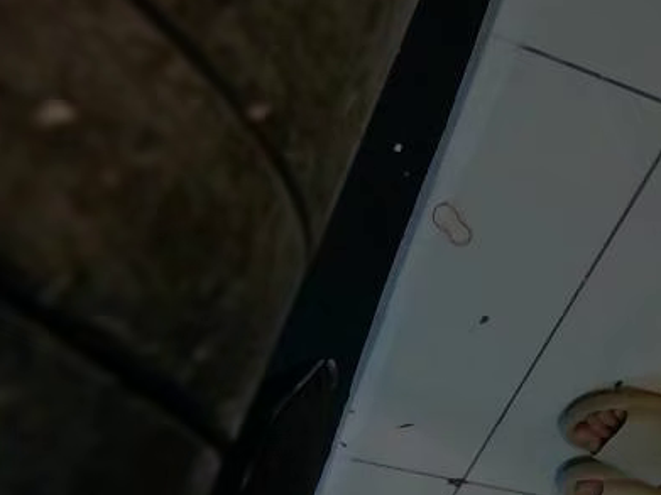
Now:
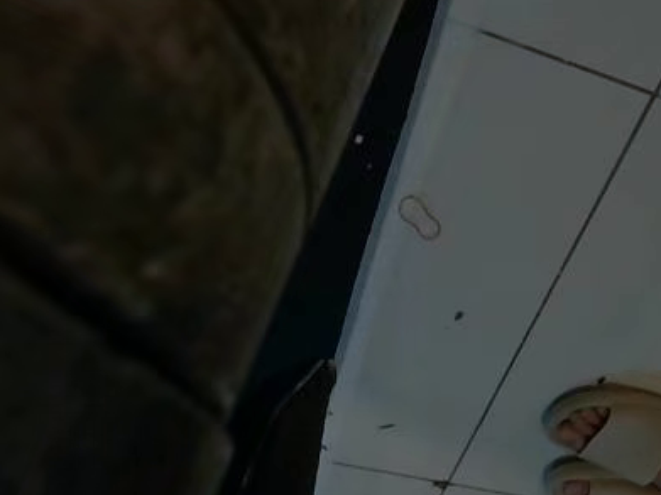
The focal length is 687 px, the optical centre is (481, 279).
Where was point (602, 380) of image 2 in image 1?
[619, 384]
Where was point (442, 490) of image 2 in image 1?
[456, 488]
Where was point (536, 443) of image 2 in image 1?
[551, 444]
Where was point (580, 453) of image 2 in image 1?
[595, 454]
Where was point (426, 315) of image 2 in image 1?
[452, 318]
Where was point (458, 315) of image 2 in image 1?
[483, 319]
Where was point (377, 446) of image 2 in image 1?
[396, 445]
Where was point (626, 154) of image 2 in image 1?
[656, 168]
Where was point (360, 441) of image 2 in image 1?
[380, 440]
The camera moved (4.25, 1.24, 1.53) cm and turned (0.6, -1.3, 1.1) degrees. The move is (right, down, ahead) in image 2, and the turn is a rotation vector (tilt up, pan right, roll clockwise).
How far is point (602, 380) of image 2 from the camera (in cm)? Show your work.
In image 1: (619, 384)
Lens distortion: small
Corrected for the turn = (619, 384) rotated by (-0.6, 1.3, -1.1) degrees = (638, 389)
Parallax in x = 638 − 602 = 36 px
Pixels from centre = 638 − 481 = 157 px
Depth = (focal length × move right − pixels from centre × move ahead) ÷ parallax = (687 × 4.25 − 157 × 1.53) ÷ 36 = (2919.75 − 240.21) ÷ 36 = 2679.54 ÷ 36 = 74.4 cm
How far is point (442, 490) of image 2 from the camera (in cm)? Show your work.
In image 1: (456, 488)
Lens distortion: small
Corrected for the turn = (456, 488) rotated by (-0.6, 1.3, -1.1) degrees = (476, 496)
Parallax in x = 476 − 442 = 34 px
Pixels from centre = 476 − 481 = -5 px
Depth = (focal length × move right − pixels from centre × move ahead) ÷ parallax = (687 × 4.25 − (-5) × 1.53) ÷ 34 = (2919.75 − (-7.65)) ÷ 34 = 2927.4 ÷ 34 = 86.1 cm
